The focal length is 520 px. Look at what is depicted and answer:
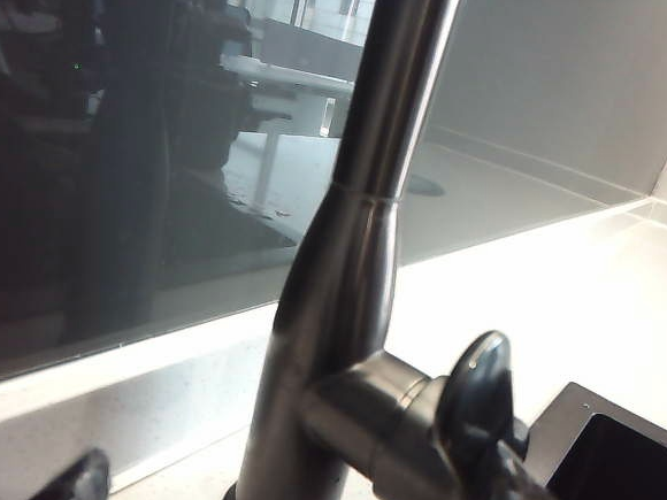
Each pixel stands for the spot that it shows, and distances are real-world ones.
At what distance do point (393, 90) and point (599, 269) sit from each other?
2.249ft

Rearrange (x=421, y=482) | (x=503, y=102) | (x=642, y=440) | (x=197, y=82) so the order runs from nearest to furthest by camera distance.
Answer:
(x=421, y=482), (x=197, y=82), (x=642, y=440), (x=503, y=102)

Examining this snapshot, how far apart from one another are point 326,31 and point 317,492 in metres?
0.19

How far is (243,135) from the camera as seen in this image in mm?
222

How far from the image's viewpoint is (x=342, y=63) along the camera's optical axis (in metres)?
0.25

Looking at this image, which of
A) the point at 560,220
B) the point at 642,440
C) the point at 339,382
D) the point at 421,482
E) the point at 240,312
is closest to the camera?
the point at 421,482

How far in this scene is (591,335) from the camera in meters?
0.49

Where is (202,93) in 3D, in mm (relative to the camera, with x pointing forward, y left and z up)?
(201, 49, 59)

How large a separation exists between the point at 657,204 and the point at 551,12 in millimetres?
839

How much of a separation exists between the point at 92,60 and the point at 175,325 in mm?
115

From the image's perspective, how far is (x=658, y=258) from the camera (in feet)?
2.91

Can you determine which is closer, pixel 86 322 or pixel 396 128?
pixel 396 128

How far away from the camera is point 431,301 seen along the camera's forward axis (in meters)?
0.43

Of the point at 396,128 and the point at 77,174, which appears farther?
the point at 77,174

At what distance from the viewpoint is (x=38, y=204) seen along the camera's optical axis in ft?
0.56

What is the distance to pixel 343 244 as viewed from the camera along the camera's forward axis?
0.16 m

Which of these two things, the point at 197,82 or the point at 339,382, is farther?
the point at 197,82

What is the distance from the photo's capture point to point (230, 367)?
0.24 meters

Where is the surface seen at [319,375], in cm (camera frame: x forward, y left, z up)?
(17.3, 0.5, -4.2)

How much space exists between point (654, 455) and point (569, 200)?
1.338 feet

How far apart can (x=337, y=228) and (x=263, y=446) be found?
8.6 centimetres

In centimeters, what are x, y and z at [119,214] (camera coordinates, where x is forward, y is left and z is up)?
(19.4, 7.8, 1.3)

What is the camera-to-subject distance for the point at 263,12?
0.675 feet
